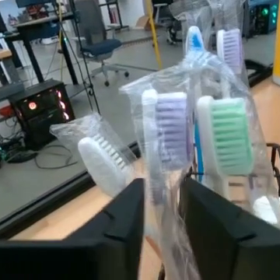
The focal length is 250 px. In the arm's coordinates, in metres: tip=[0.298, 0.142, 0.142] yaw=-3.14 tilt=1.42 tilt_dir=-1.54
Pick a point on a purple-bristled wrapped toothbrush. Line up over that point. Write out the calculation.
Purple-bristled wrapped toothbrush: pixel (171, 133)
Spot straight below the gripper: (161, 186)
Offset right in the image ≈ 0.006 m
Offset up in the image ≈ -0.003 m
Image right, in the arm's axes = (cos(yaw), sin(yaw)) = (cos(-3.14), sin(-3.14)) = (-1.000, -0.002)
Image up, in the arm's axes = (-sin(yaw), cos(yaw)) = (0.002, -1.000)
Move = offset right · image right + offset up · image up = 0.006 · (-1.000, -0.002) + (-0.003) · (0.002, -1.000) = (-0.006, 0.003) m
Goal = tip + move = (0.298, 0.142) + (-0.006, 0.003) = (0.292, 0.145) m
Length of the move = √((-0.006)² + 0.003²) = 0.007 m
Already lined up (within 0.02 m)? 0.007 < 0.02, so yes
